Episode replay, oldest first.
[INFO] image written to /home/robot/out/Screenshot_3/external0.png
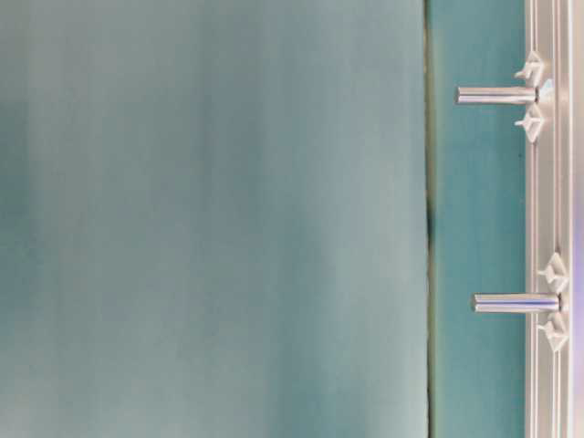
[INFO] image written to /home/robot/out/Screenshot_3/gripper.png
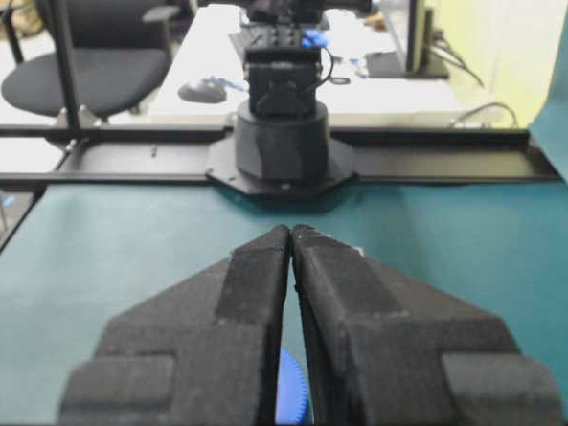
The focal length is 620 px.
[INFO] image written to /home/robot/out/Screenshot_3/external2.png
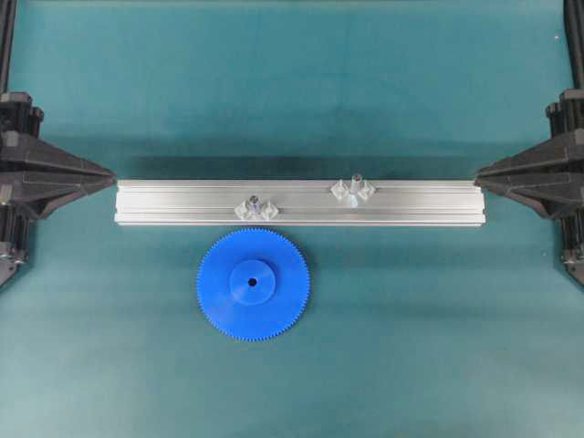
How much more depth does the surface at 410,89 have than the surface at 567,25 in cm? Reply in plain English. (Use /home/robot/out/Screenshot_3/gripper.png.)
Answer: 40.5 cm farther.
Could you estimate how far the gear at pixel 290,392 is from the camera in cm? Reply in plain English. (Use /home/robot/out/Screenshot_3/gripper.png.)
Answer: 43.2 cm, roughly.
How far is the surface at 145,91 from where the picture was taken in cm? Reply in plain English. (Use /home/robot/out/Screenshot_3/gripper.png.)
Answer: Around 206.8 cm.
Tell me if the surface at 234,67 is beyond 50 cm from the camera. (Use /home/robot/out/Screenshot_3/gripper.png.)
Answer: yes
